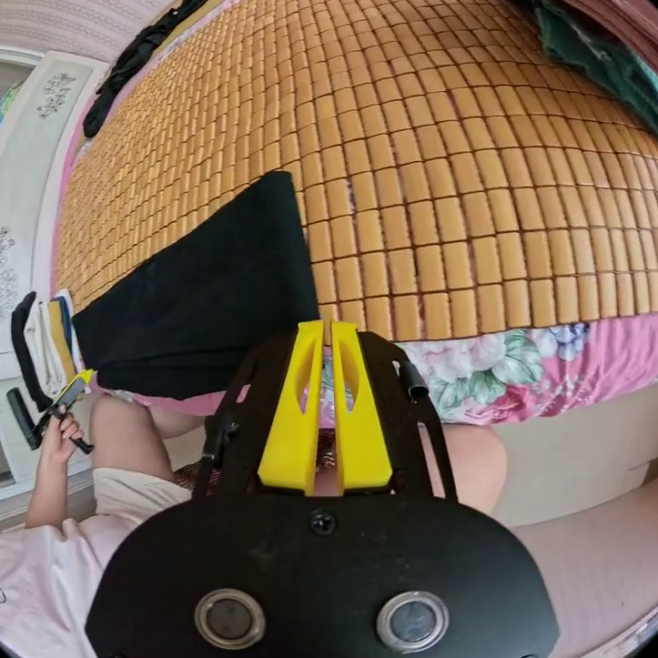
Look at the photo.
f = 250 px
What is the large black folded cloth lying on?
The black cloth is lying on the tan tiled mat on the bed.
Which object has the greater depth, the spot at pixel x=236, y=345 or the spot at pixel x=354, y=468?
The spot at pixel x=236, y=345
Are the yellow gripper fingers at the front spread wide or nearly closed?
Nearly closed
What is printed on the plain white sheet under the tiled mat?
The sheet isn't plain white; it's pink with flowers
